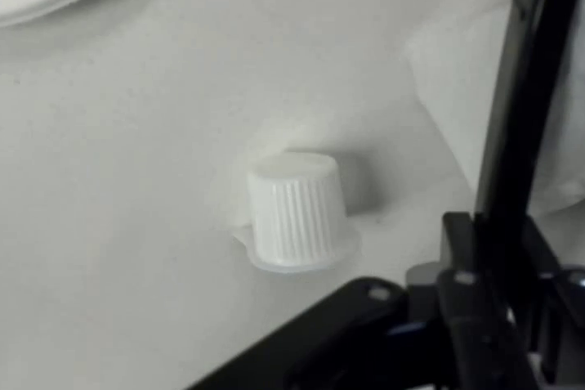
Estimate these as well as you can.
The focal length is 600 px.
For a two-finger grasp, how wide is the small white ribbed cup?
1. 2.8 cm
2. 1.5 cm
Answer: 1
